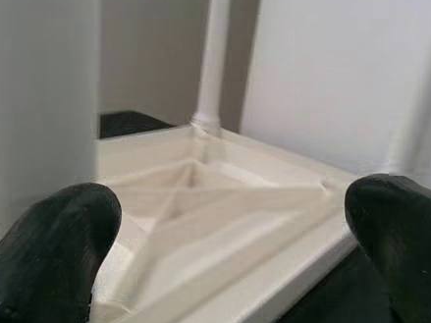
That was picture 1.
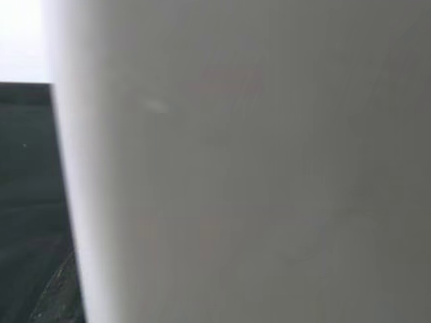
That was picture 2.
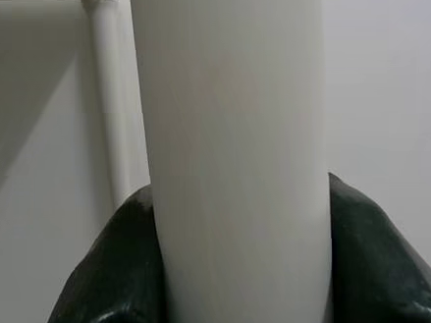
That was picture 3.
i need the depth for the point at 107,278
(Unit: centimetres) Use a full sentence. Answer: The point at 107,278 has a depth from the camera of 6 cm.
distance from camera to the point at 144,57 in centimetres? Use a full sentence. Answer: The distance between the lens and the point at 144,57 is 7 cm.
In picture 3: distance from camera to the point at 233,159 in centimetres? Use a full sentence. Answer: The camera sees the point at 233,159 at a depth of 6 cm.
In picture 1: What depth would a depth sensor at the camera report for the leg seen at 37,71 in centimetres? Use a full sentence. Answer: The leg seen at 37,71 has a depth from the camera of 8 cm.
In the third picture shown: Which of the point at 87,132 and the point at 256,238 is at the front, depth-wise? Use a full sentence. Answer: Of the point at 256,238 and the point at 87,132, the one nearer the lens is the point at 256,238.
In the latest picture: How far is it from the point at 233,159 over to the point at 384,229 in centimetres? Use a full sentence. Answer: The point at 233,159 and the point at 384,229 are 3 cm apart.
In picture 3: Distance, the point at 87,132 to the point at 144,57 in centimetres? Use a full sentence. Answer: Measured point to point, the point at 87,132 and the point at 144,57 are 42 cm apart.
